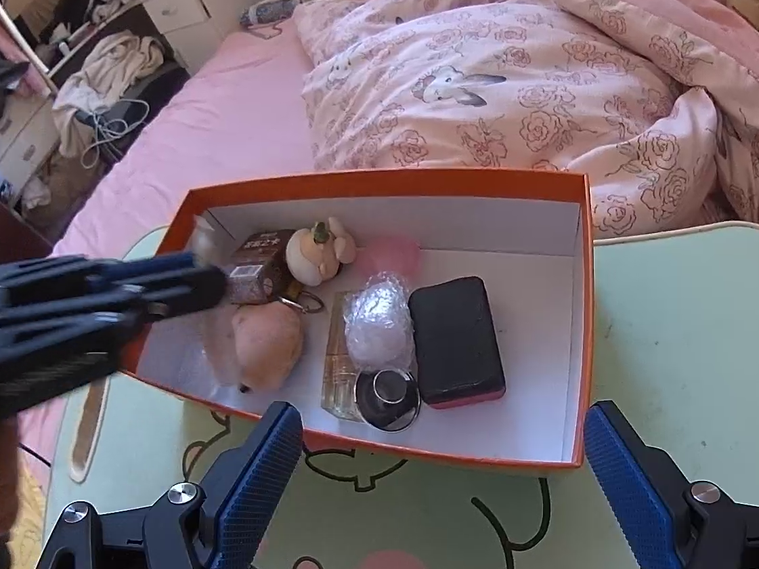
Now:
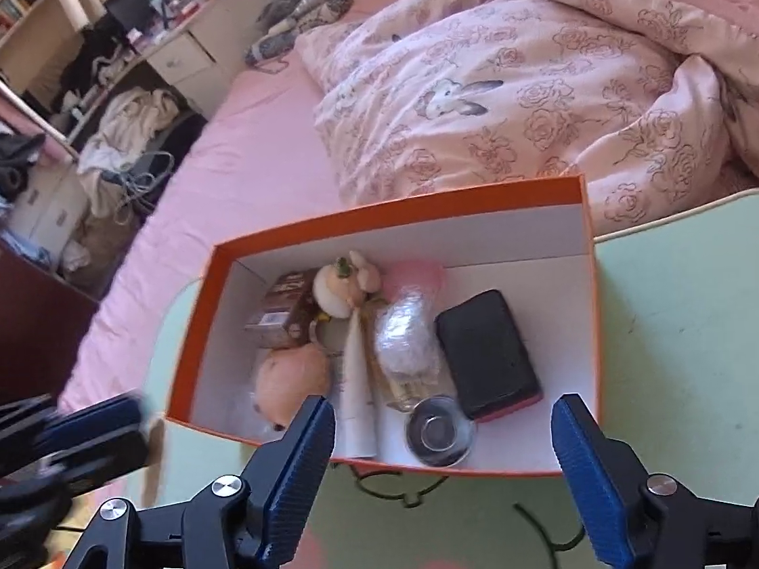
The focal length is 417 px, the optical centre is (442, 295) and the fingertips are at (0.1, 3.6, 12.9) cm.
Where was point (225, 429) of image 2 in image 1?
[171, 384]
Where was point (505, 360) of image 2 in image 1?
[474, 349]
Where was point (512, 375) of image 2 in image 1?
[479, 365]
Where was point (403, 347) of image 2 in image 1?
[371, 324]
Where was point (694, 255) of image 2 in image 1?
[675, 274]
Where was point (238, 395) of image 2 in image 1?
[189, 351]
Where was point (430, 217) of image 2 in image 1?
[420, 192]
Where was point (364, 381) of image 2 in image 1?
[326, 354]
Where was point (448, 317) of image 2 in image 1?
[422, 297]
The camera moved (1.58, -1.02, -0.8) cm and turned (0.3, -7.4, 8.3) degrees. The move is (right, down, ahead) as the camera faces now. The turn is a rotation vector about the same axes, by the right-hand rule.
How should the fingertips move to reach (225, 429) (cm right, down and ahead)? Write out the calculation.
In image 1: (171, 384)
Lens distortion: too large to triangulate
Depth by eye ≈ 24.9 cm
Right of the camera ≈ -15.0 cm
Down from the camera ≈ 9.3 cm
Offset = (right, down, depth) - fingertips = (-15.0, 9.3, 24.9) - (0.1, 3.6, 12.9) = (-15.1, 5.7, 12.0) cm
Would the fingertips close on that exact spot? no
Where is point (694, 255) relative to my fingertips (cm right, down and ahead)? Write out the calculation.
In image 1: (675, 274)
Lens distortion: too large to triangulate
Depth by eye ≈ 20.3 cm
Right of the camera ≈ 14.1 cm
Down from the camera ≈ -2.2 cm
Offset = (right, down, depth) - fingertips = (14.1, -2.2, 20.3) - (0.1, 3.6, 12.9) = (14.0, -5.8, 7.4) cm
Would the fingertips close on that exact spot? no
